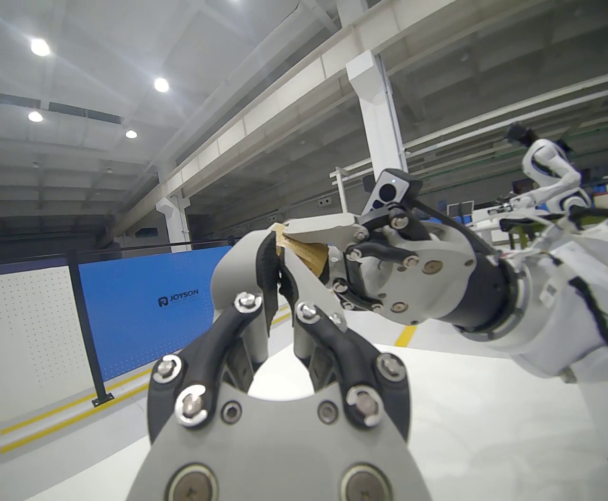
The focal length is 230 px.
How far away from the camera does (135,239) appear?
11609 millimetres

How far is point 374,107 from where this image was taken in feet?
16.832

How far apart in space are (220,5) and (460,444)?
6806mm

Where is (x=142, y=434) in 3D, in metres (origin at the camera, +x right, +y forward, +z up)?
(-0.820, 1.196, -1.018)

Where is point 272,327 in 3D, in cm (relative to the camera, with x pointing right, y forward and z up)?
(-17.9, 263.4, -85.6)

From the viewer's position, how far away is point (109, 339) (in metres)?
1.690

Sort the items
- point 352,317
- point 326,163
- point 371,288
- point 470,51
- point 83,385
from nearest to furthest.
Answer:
point 371,288 → point 83,385 → point 352,317 → point 470,51 → point 326,163

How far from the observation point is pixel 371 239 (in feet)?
0.484

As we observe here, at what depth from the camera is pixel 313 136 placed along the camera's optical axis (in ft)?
26.021

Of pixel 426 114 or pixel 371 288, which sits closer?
pixel 371 288

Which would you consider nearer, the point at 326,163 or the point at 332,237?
the point at 332,237

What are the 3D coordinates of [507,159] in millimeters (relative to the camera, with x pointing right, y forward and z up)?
(5923, 5741, 2539)

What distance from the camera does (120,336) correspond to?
174.9 centimetres

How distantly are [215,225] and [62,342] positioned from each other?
1042.1cm

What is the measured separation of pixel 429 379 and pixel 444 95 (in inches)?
353.57

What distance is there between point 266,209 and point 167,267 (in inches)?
326.27

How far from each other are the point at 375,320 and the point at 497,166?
6.749 metres

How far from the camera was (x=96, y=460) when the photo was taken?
101.6 centimetres

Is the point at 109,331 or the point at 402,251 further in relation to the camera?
the point at 109,331

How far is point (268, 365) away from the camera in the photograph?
578 mm

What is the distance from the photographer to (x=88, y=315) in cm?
161.3

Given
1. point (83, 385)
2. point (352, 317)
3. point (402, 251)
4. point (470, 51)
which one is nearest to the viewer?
point (402, 251)

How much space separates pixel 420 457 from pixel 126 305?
7.048ft
